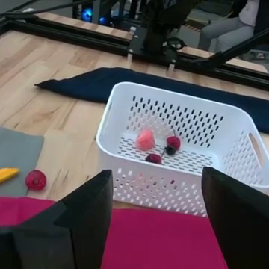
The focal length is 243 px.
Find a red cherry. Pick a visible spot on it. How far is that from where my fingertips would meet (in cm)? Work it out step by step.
Where the fingertips would meet: at (156, 179), depth ≈ 11.0 cm
Red cherry: at (35, 178), depth ≈ 27.9 cm
Forward = object depth - fingertip depth = 27.9 - 11.0 = 16.9 cm
Right of the fingertips ≈ -12.4 cm
Down from the fingertips ≈ 2.9 cm
Distance = sqrt(forward^2 + right^2 + down^2) = sqrt(16.9^2 + (-12.4)^2 + 2.9^2) = 21.2 cm
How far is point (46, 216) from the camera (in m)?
0.064
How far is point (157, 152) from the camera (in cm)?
36.6
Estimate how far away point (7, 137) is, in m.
0.323
